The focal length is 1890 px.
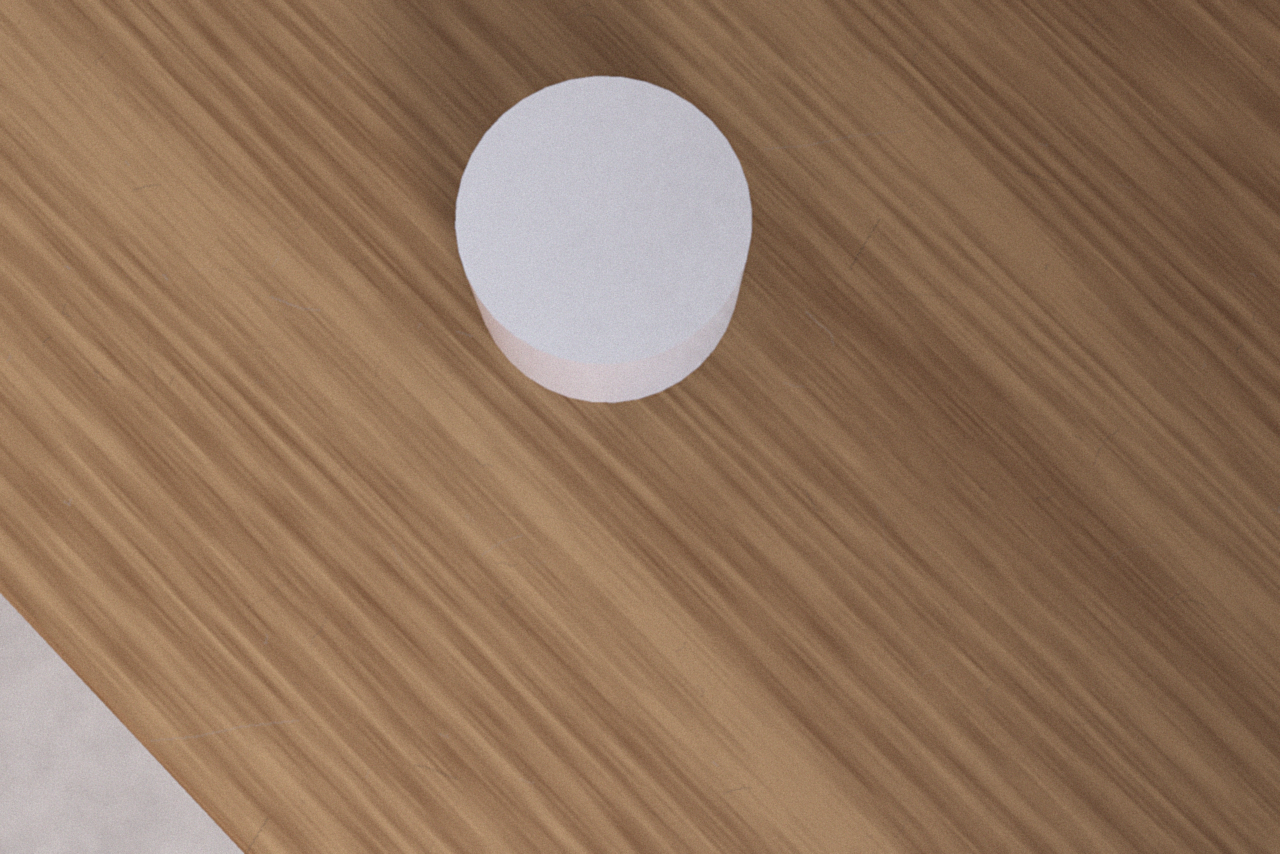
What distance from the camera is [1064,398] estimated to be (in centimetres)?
38.4

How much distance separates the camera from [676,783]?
37.2 centimetres

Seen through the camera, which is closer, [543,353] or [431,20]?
[543,353]

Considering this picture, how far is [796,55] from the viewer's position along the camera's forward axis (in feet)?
1.296

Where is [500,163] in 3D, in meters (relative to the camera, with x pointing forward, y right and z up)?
(0.348, -0.026, 0.048)

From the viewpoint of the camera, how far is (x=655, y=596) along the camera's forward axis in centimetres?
37.8

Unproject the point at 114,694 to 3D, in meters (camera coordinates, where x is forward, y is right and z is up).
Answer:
(0.375, -0.104, -0.053)

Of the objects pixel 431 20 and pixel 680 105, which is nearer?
pixel 680 105

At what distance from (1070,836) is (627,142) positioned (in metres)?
0.160

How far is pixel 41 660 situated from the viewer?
127.0cm

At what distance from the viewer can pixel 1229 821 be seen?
0.372 meters

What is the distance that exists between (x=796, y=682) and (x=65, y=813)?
3.258ft

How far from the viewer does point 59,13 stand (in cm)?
39.6

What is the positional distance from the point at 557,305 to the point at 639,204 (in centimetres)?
2.4

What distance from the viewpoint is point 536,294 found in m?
0.344

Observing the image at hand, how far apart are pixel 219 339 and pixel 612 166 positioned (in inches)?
3.70

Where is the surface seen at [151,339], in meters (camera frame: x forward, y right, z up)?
(0.386, -0.100, 0.018)

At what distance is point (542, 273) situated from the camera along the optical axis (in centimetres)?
34.5

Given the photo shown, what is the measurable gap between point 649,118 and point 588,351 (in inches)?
1.78
